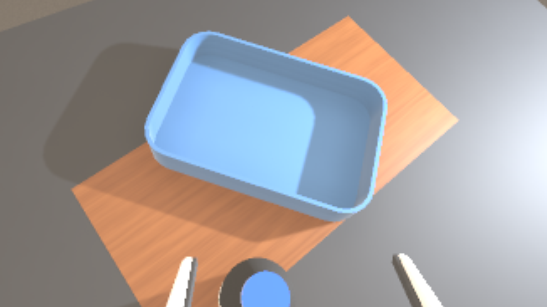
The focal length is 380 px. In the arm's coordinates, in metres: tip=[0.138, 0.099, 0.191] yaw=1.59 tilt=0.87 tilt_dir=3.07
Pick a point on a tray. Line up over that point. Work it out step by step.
Tray: at (269, 126)
Going straight down, the gripper lands at: (261, 276)
Error right in the image ≈ 0.031 m
Error up in the image ≈ 0.172 m
Image right, in the arm's axes = (cos(yaw), sin(yaw)) = (cos(1.59), sin(1.59)) = (-0.019, 1.000)
Image up, in the arm's axes = (-sin(yaw), cos(yaw)) = (-1.000, -0.019)
Move = error right * image right + error up * image up = 0.031 * (-0.019, 1.000) + 0.172 * (-1.000, -0.019) = (-0.173, 0.028) m
New position = tip + move = (0.138, 0.099) + (-0.173, 0.028) = (-0.035, 0.127) m
Length of the move = sqrt((-0.173)^2 + 0.028^2) = 0.175 m
Lined up to begin with (within 0.02 m)? 0.175 >= 0.02, so no
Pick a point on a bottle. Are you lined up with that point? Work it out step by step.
Bottle: at (257, 299)
Going straight down, the gripper lands at: (261, 276)
Error right in the image ≈ -0.003 m
Error up in the image ≈ -0.013 m
Image right, in the arm's axes = (cos(yaw), sin(yaw)) = (cos(1.59), sin(1.59)) = (-0.019, 1.000)
Image up, in the arm's axes = (-sin(yaw), cos(yaw)) = (-1.000, -0.019)
Move = error right * image right + error up * image up = -0.003 * (-0.019, 1.000) + (-0.013) * (-1.000, -0.019) = (0.013, -0.003) m
New position = tip + move = (0.138, 0.099) + (0.013, -0.003) = (0.151, 0.096) m
Length of the move = sqrt(0.013^2 + (-0.003)^2) = 0.013 m
Lined up (within 0.02 m)? 0.013 < 0.02, so yes
